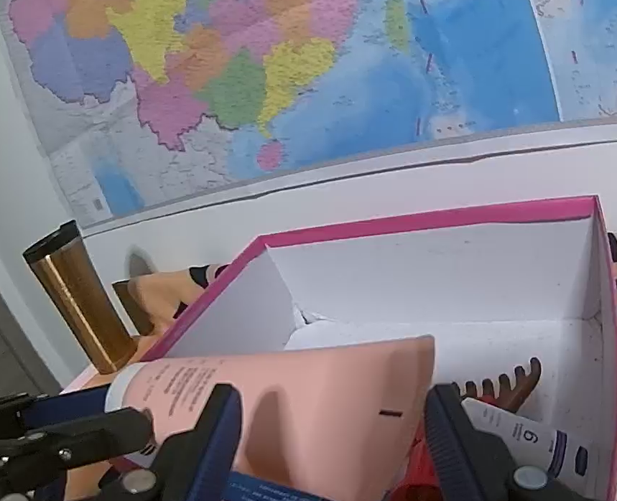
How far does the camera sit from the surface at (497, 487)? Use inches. The camera's distance to the surface at (497, 487) comes out to 2.7 in.
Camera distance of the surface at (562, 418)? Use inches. In this image, the depth of the surface at (562, 418) is roughly 9.1 in.
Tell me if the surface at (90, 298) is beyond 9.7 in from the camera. yes
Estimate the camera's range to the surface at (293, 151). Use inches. In camera coordinates, the surface at (293, 151) has a depth of 16.7 in.
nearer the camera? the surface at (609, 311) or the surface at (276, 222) When the surface at (609, 311) and the surface at (276, 222) are compared by distance to the camera, the closer is the surface at (609, 311).
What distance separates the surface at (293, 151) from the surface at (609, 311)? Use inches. The vector from the surface at (293, 151) to the surface at (609, 311) has a length of 12.5 in.
